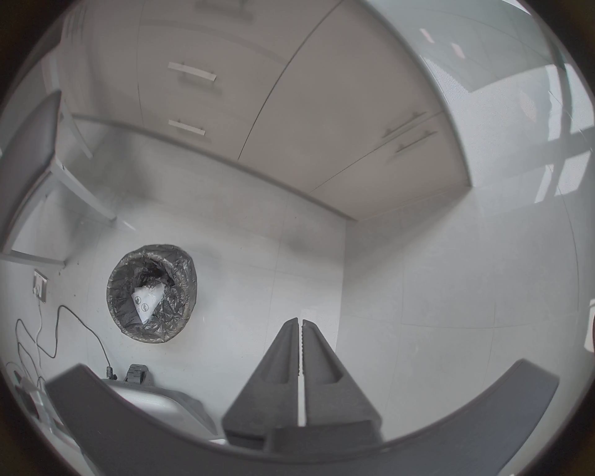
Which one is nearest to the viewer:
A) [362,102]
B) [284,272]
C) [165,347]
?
[362,102]

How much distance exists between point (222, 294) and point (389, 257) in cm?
82.4

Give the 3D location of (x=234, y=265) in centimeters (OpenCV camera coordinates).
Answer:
(-27.1, 11.6, 67.2)

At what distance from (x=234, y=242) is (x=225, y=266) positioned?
0.371 ft

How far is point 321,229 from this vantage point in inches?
38.78

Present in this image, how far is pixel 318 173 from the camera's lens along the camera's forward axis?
0.648 meters

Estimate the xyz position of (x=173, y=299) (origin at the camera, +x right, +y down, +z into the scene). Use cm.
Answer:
(-34.1, 16.8, 35.9)

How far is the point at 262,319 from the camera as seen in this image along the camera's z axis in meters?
0.688

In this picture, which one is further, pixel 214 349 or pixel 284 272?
pixel 284 272

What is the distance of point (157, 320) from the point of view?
0.310 metres

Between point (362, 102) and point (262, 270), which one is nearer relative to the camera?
point (362, 102)

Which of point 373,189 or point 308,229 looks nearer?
point 373,189

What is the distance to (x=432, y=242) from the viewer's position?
58.4 centimetres

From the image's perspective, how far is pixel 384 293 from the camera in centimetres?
73.3

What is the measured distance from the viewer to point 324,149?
520mm

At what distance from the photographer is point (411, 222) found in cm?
69.7

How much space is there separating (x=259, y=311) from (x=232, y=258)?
0.883 feet

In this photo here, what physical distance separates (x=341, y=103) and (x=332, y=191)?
0.435 m

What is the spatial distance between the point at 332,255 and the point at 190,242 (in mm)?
787

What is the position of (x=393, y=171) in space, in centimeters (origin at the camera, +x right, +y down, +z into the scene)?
(38.4, -26.4, 54.6)

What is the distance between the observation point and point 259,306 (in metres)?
0.693

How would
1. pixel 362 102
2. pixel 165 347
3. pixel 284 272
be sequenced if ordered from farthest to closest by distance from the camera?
pixel 284 272 → pixel 165 347 → pixel 362 102

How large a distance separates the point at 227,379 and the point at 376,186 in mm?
1092
